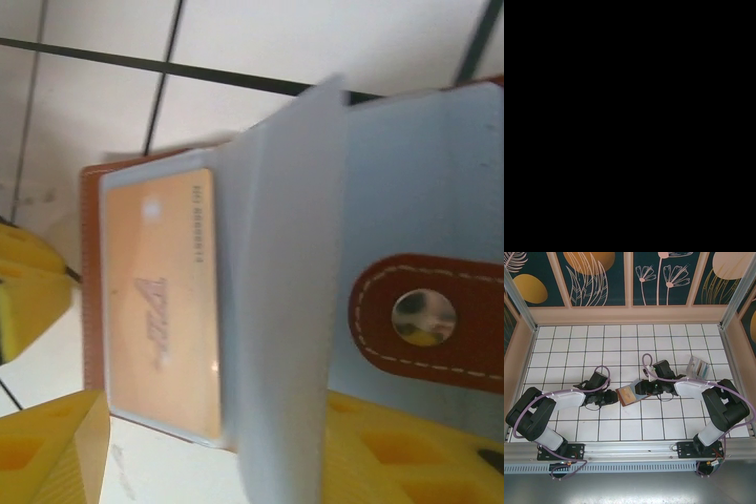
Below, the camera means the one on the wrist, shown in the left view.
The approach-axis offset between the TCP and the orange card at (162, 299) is 5 cm.
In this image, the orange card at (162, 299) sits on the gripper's left.
